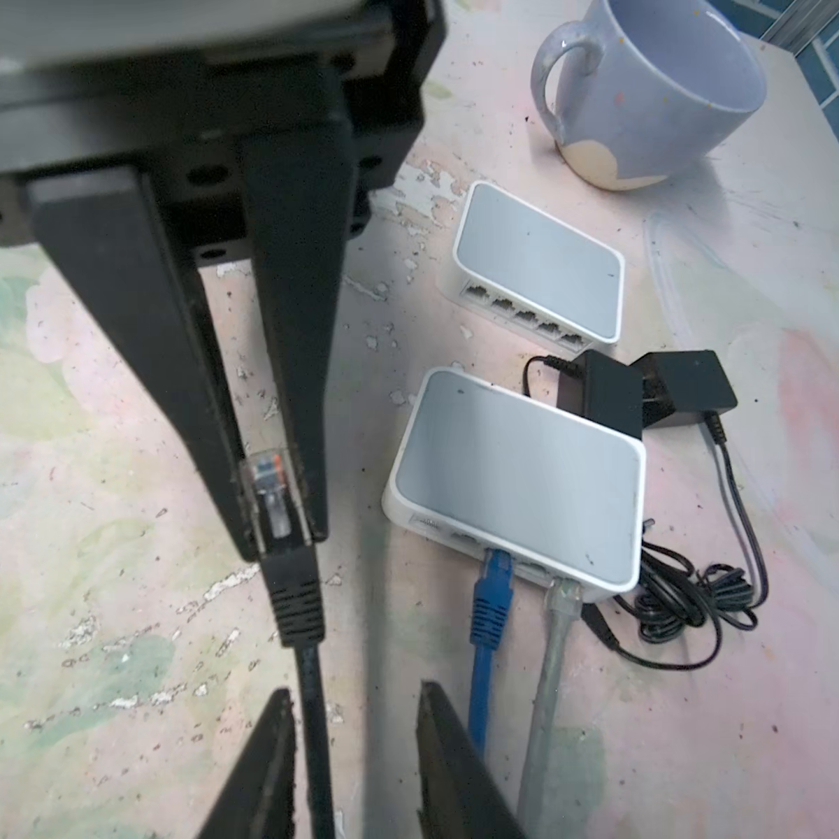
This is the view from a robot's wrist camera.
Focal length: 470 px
If every pixel's x is replaced by the image width minus x, which side of the plug located at x=275, y=500 does the switch located at x=518, y=472 land on, left or right? Left.
Moving the plug located at x=275, y=500 which way, left or right, would make it more off-centre in the picture? Left.
Sweeping right in the camera image, does the gripper travel away from or toward the switch located at x=518, y=472? Toward.
Using a heat-style depth colormap where near is light and far is dark, would the plug located at x=275, y=500 or the switch located at x=518, y=472 be the lighter patch? Answer the switch located at x=518, y=472 or the plug located at x=275, y=500. The plug.
